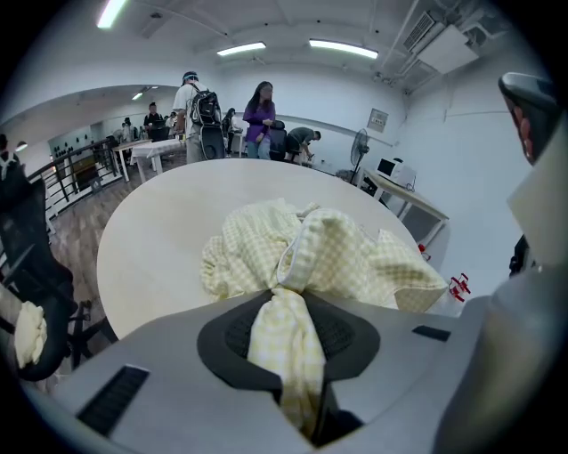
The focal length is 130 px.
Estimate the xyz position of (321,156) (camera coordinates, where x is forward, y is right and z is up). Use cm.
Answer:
(437.0, 134.8, 253.1)

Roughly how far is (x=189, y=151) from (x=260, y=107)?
111.6 cm

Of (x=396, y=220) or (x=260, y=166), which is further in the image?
(x=260, y=166)

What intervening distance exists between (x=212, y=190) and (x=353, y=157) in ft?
11.08

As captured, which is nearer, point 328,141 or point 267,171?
point 267,171

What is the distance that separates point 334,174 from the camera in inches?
178.13

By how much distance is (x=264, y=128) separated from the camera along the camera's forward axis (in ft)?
5.61

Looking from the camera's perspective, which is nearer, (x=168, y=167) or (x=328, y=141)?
(x=168, y=167)

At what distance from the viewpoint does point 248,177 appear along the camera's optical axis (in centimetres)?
51.7

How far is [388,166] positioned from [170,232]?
2123 millimetres

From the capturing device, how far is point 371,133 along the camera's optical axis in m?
3.22

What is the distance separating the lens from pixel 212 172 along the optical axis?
502 mm

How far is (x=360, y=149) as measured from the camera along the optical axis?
2.50m

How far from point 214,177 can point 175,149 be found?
5.771 ft

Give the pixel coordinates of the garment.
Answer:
[328,249]

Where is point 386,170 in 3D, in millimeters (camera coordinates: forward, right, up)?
(1428, 1346, 740)

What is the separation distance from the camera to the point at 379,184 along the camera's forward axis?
43.40 inches

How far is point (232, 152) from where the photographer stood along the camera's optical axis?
5265 mm
